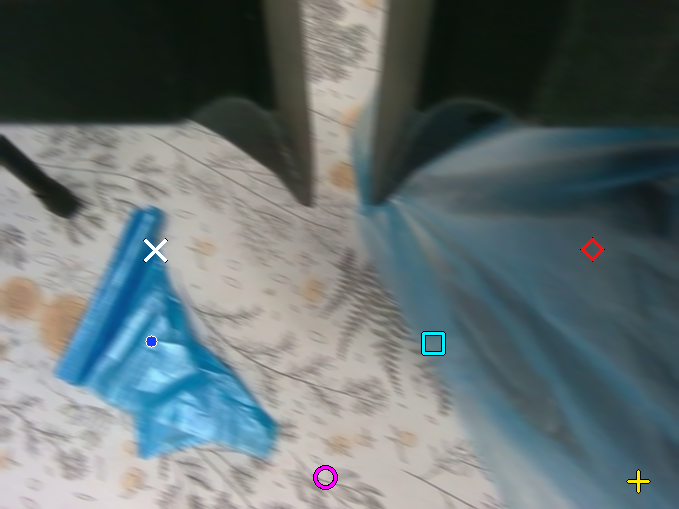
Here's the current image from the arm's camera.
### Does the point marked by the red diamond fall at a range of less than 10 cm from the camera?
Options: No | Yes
No

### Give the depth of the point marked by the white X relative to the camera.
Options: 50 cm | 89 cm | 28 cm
28 cm

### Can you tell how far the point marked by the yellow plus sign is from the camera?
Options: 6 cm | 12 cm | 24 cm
24 cm

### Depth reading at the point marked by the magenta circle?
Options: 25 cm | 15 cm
25 cm

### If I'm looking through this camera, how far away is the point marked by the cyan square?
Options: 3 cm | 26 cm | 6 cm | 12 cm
26 cm

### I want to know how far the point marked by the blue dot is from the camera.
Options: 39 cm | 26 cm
26 cm

